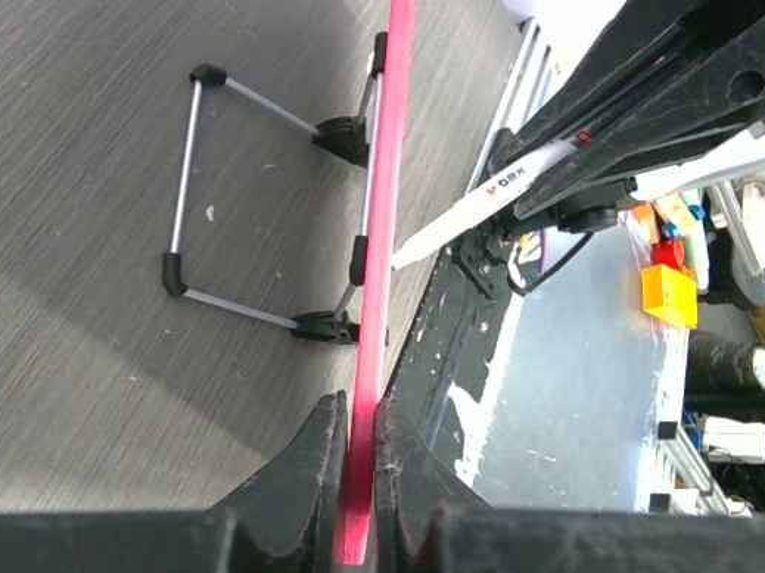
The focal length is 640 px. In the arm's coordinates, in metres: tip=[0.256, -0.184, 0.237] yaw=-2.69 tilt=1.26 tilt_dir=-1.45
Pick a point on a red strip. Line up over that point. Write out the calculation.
Red strip: pixel (369, 374)
Where the gripper would land: (25, 453)
Offset right in the image ≈ -0.007 m, after correcting for the viewing angle (in raw pixels, the point is right of the landing spot)
Offset up in the image ≈ 0.006 m
Image right, in the arm's axes = (cos(yaw), sin(yaw)) = (cos(-2.69), sin(-2.69)) = (-0.900, -0.436)
Image up, in the arm's axes = (-sin(yaw), cos(yaw)) = (0.436, -0.900)
Move = offset right × image right + offset up × image up = -0.007 × (-0.900, -0.436) + 0.006 × (0.436, -0.900) = (0.009, -0.002) m
New position = tip + move = (0.256, -0.184) + (0.009, -0.002) = (0.265, -0.186) m
Length of the move = √(0.009² + (-0.002)²) = 0.009 m
Lined up before moving (within 0.02 m)? 0.009 < 0.02, so yes
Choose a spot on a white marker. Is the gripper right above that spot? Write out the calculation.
White marker: pixel (516, 176)
Where the gripper would land: (25, 453)
Offset right in the image ≈ 0.069 m
Offset up in the image ≈ 0.084 m
Image right, in the arm's axes = (cos(yaw), sin(yaw)) = (cos(-2.69), sin(-2.69)) = (-0.900, -0.436)
Image up, in the arm's axes = (-sin(yaw), cos(yaw)) = (0.436, -0.900)
Move = offset right × image right + offset up × image up = 0.069 × (-0.900, -0.436) + 0.084 × (0.436, -0.900) = (-0.025, -0.106) m
New position = tip + move = (0.256, -0.184) + (-0.025, -0.106) = (0.231, -0.290) m
Length of the move = √((-0.025)² + (-0.106)²) = 0.109 m
Lined up (within 0.02 m)? 0.109 ≥ 0.02, so no
